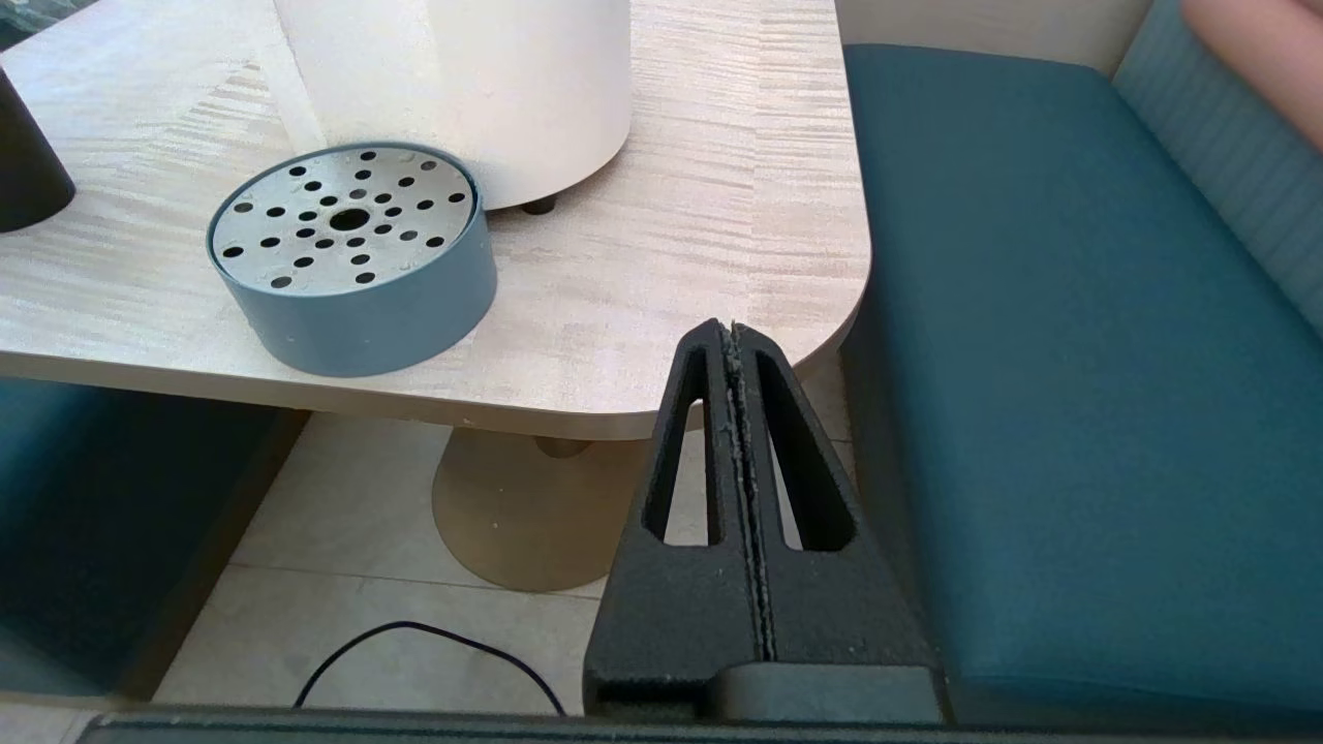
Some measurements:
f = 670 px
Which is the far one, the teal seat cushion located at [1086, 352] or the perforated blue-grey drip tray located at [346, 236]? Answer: teal seat cushion
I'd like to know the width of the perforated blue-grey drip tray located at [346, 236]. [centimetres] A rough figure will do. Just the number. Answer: 11
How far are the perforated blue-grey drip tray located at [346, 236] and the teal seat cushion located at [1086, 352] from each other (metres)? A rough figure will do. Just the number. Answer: 0.77
